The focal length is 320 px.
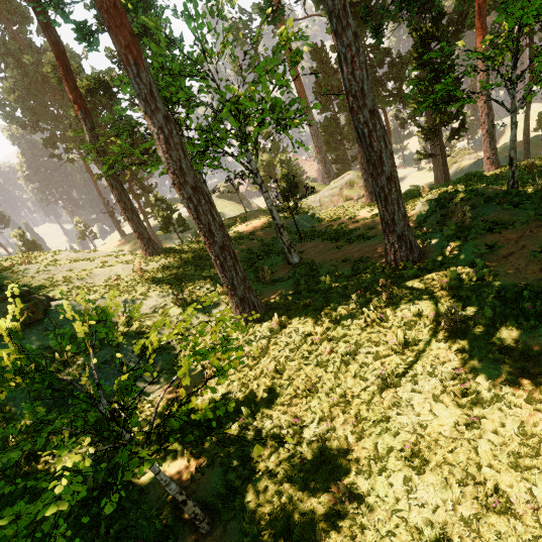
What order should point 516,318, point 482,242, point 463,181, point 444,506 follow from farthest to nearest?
1. point 463,181
2. point 482,242
3. point 516,318
4. point 444,506

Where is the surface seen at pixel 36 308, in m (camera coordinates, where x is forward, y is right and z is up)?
(12.96, -9.15, -1.50)

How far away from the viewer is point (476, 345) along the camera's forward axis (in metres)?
7.43

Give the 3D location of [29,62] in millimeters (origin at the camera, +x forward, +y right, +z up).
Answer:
(45460, -31509, 27191)

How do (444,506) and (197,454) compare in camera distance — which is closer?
(444,506)

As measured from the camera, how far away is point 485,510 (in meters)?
4.57

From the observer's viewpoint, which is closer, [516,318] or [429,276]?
[516,318]

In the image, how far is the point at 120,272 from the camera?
19833 millimetres

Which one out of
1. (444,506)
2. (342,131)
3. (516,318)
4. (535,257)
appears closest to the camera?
(444,506)

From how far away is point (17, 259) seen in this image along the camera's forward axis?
74.0 ft

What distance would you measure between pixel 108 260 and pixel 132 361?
1268 centimetres

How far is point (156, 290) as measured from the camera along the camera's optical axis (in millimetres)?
16043

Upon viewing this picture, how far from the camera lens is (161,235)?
53394 mm

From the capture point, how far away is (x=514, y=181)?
12.8m

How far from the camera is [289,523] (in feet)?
18.3

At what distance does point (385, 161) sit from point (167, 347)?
10.6 meters

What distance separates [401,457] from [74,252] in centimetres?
2509

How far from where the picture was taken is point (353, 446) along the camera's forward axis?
6.42 meters

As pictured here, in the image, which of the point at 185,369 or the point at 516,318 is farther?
the point at 516,318

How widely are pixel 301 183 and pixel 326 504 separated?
1705 inches

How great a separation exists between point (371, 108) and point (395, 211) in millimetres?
3416

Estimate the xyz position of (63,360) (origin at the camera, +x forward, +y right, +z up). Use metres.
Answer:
(10.96, -6.96, -3.05)

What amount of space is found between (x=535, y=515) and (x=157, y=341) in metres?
5.94
